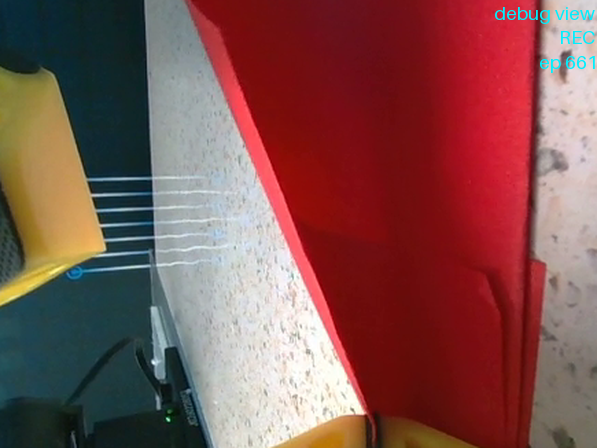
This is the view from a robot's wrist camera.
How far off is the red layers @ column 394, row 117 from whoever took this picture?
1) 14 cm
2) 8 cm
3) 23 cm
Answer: 2
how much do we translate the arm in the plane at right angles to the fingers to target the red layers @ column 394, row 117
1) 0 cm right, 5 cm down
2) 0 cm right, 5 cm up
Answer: 2
